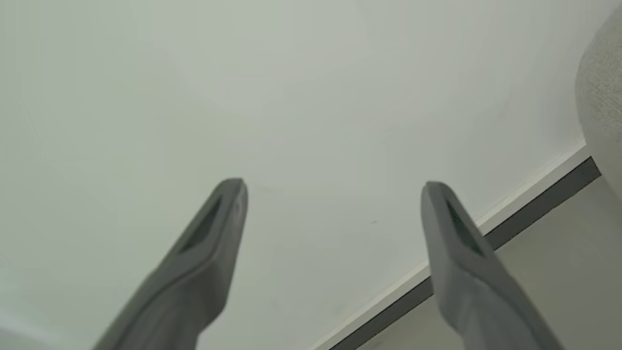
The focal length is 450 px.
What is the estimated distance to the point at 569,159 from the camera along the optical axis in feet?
2.219

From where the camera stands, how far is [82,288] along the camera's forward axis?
0.903 metres

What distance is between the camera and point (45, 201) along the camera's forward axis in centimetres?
80.1

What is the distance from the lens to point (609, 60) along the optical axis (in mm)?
336

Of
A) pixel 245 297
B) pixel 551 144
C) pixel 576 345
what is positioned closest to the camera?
pixel 576 345

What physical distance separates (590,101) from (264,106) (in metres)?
0.446

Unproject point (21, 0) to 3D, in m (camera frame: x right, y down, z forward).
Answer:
(-0.400, -0.241, 0.625)

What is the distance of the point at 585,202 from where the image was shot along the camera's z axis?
68.6 cm

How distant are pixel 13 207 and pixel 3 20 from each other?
0.337 metres

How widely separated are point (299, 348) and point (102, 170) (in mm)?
529

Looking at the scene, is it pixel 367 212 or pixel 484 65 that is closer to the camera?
pixel 484 65

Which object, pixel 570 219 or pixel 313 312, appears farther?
pixel 313 312

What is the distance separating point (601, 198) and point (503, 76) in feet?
0.831

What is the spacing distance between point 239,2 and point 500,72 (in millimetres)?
380

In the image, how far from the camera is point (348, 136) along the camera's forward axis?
693 millimetres

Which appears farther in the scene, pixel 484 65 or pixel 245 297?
pixel 245 297

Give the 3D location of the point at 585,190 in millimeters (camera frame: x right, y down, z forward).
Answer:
(447, 25, 698)

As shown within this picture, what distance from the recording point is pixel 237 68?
25.67 inches

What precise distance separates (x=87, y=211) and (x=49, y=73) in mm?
251

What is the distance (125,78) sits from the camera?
0.675 m

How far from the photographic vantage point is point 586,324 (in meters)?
0.569

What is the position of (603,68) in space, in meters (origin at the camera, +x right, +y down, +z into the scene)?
(0.237, -0.087, 0.342)

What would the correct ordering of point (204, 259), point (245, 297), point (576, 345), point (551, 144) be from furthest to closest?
point (245, 297) → point (551, 144) → point (576, 345) → point (204, 259)
